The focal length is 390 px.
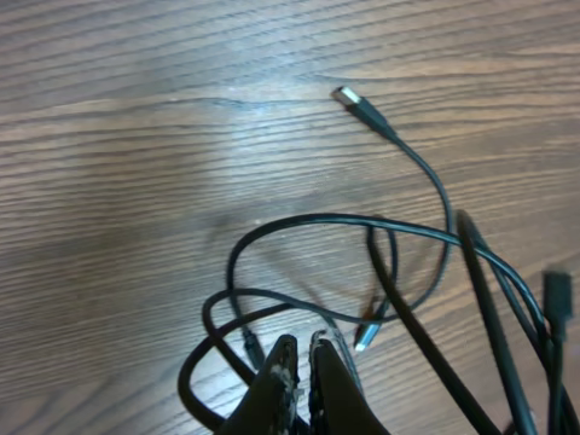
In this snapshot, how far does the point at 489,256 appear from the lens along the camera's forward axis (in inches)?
11.49

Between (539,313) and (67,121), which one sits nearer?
(67,121)

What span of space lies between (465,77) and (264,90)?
0.460 feet

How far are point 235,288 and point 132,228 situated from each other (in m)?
0.07

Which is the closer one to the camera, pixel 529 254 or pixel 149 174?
pixel 149 174

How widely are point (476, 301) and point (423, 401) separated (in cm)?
9.2

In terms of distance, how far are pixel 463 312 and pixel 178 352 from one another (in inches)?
8.40

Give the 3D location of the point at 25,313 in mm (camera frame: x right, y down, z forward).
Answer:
(-153, 56, 234)

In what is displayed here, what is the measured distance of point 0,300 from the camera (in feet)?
0.76

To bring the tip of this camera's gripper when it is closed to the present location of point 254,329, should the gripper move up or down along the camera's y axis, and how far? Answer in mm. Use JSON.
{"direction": "down", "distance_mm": 42}

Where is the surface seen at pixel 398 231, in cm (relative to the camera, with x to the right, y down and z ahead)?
(7.7, 1.0, 27.5)

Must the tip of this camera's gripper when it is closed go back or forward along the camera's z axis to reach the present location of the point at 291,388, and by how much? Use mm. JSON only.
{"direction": "back", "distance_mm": 25}

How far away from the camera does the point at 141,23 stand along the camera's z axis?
0.22 metres

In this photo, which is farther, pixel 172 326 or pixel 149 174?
pixel 172 326

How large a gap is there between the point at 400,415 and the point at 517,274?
14.6cm

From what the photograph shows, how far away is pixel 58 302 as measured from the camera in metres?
0.24

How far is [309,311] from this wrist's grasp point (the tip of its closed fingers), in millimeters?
181

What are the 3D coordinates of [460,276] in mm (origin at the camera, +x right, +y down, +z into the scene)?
(131, 45, 294)

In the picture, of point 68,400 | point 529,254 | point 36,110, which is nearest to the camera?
point 36,110

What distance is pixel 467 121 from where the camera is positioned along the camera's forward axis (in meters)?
0.27

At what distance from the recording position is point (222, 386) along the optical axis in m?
0.27

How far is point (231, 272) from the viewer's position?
0.26m

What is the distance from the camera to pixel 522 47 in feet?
0.88

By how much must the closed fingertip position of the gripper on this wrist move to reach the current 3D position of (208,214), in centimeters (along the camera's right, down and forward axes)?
(-5.4, -3.6, 15.0)

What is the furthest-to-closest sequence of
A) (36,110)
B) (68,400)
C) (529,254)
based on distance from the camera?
1. (529,254)
2. (68,400)
3. (36,110)

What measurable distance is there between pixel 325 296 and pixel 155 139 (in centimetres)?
14.9

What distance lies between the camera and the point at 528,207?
0.29m
